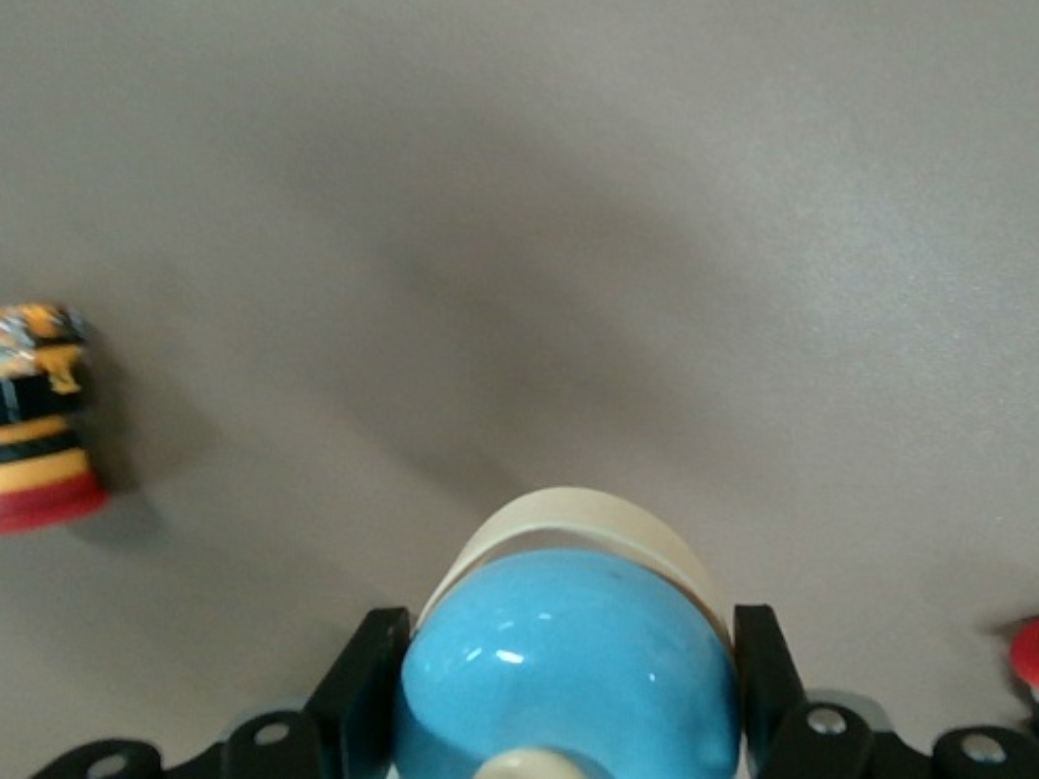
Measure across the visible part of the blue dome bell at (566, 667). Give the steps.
True size ≈ 5.6 cm
Edge pixels: (402, 667), (735, 667)
Apparent size = 735 − 402 = 333 px
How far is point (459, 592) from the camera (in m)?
0.141
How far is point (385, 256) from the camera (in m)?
0.284
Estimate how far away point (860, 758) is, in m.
0.104
